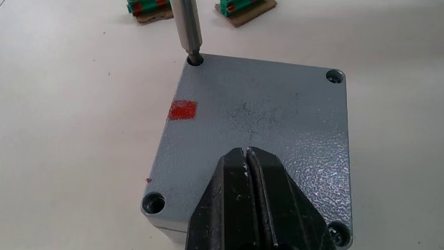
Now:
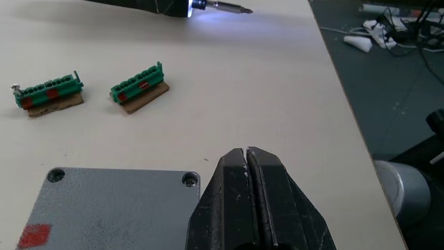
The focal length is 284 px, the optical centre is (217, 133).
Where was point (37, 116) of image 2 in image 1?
[146, 22]
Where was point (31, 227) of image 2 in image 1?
[178, 102]
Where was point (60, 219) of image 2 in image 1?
[205, 98]
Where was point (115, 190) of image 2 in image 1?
[256, 78]
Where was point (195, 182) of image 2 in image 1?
[339, 80]
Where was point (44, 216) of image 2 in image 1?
[189, 94]
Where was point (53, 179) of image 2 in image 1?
[193, 63]
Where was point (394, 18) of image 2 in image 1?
out of view
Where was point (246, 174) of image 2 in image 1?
on the gripper
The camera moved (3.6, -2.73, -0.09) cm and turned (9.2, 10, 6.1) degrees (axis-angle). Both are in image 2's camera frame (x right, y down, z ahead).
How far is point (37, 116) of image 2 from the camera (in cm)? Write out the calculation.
In image 1: (146, 22)
Lens distortion: small
Without the rotation = (146, 22) rotated by (-9.2, -10, -6.1) degrees = (86, 77)
Disparity in x = 86 - 37 = 49 px
Pixels from centre = 86 - 217 = -131 px
Depth = (focal length * move right - pixels from centre * move ahead) / disparity = (284 * 3.6 - (-131) * (-0.09)) / 49 = (1022.4 - 11.79) / 49 = 1010.61 / 49 = 20.6 cm
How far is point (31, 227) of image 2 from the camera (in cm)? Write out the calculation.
In image 1: (178, 102)
Lens distortion: small
Without the rotation = (178, 102) rotated by (-9.2, -10, -6.1) degrees = (125, 155)
Disparity in x = 125 - 31 = 94 px
Pixels from centre = 125 - 217 = -92 px
Depth = (focal length * move right - pixels from centre * move ahead) / disparity = (284 * 3.6 - (-92) * (-0.09)) / 94 = (1022.4 - 8.28) / 94 = 1014.12 / 94 = 10.8 cm
